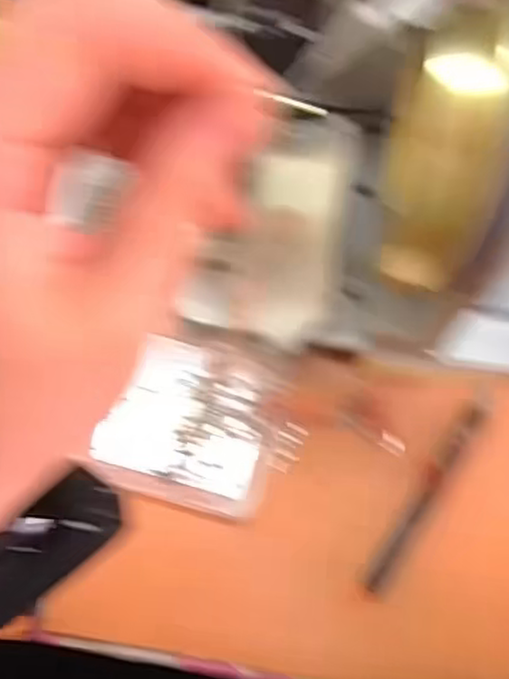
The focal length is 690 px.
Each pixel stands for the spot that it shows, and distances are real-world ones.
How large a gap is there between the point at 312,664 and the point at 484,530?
118mm

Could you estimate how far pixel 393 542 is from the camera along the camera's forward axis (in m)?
0.37

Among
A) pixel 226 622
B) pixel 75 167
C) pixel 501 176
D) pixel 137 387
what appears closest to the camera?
pixel 75 167

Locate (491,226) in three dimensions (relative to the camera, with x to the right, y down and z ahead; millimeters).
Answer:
(87, -40, 273)

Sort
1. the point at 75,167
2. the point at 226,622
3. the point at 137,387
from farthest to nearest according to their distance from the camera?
1. the point at 137,387
2. the point at 226,622
3. the point at 75,167

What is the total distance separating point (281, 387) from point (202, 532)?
97 millimetres

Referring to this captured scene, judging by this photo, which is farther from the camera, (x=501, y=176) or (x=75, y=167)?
(x=501, y=176)

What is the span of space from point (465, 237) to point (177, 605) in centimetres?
23.4

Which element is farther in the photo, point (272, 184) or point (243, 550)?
point (272, 184)

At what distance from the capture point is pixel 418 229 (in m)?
0.28

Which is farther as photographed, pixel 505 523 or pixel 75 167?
pixel 505 523

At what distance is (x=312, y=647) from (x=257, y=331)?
17.7cm

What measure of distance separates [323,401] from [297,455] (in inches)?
1.42

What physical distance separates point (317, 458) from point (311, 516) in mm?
33

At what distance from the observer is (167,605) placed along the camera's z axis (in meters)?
0.36

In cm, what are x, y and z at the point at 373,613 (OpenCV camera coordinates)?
(6.3, 14.6, 35.8)

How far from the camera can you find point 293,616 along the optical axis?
35.7cm

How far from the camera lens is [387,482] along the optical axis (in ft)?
1.25

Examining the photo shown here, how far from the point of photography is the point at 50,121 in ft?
0.46

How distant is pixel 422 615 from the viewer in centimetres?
35.9

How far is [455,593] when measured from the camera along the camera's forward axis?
14.31 inches

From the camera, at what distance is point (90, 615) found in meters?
0.35

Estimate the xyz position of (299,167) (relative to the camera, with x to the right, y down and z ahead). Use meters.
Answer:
(0.025, -0.098, 0.422)
